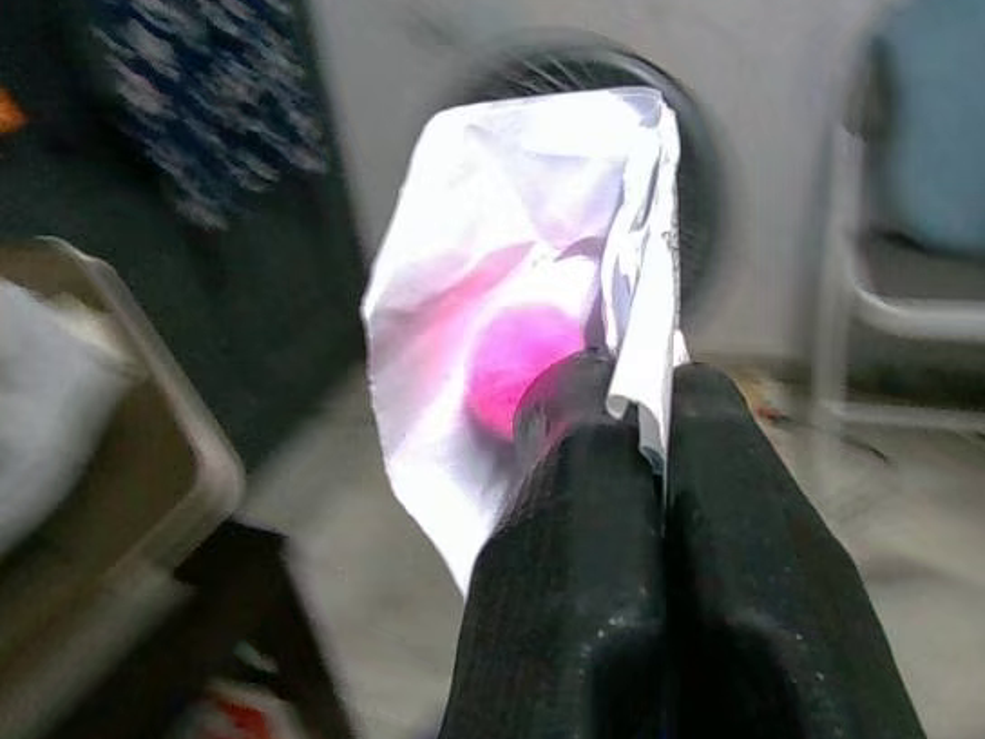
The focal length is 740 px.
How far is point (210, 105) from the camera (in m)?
1.058
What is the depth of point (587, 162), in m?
0.118
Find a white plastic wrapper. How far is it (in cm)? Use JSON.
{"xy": [536, 200], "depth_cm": 11.8}
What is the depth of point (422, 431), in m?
0.115
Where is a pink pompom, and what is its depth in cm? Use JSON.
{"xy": [525, 341], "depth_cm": 11.5}
